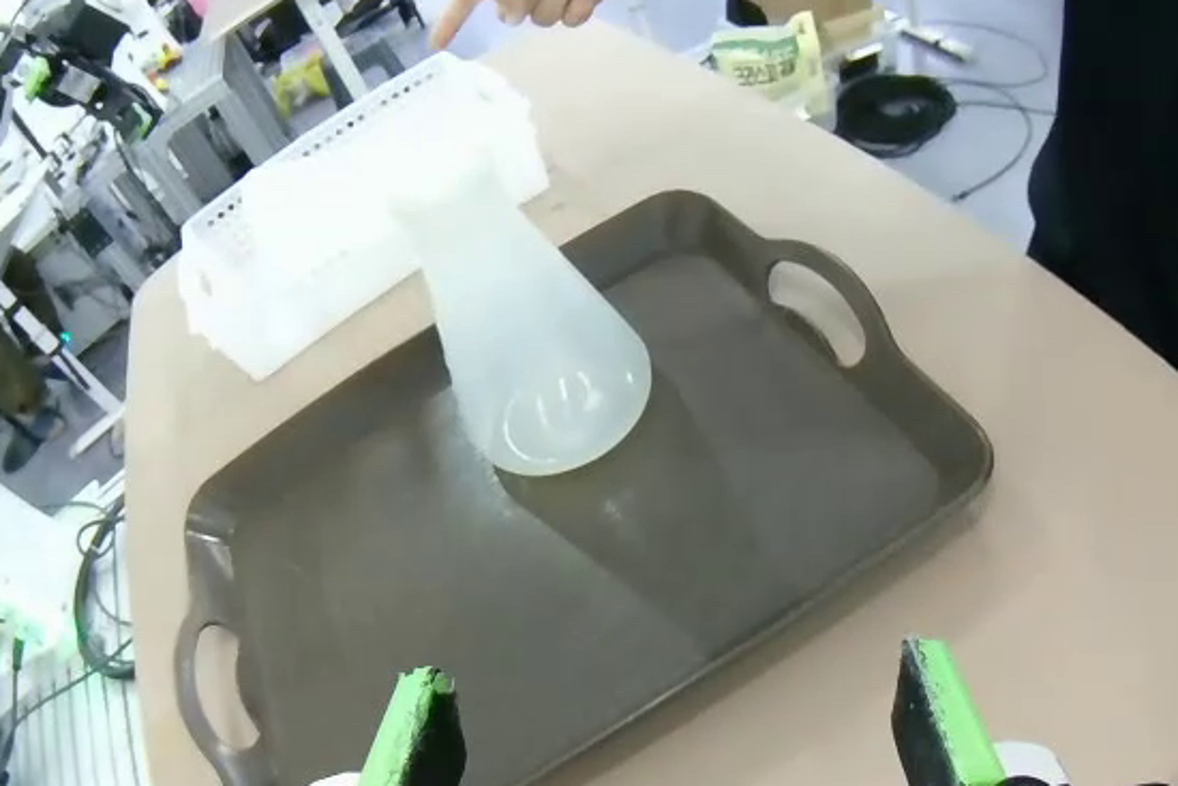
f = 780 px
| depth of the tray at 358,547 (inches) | 16.0 |
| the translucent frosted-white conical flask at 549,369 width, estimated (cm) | 7.3 |
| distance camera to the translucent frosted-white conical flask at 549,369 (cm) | 34.8 |
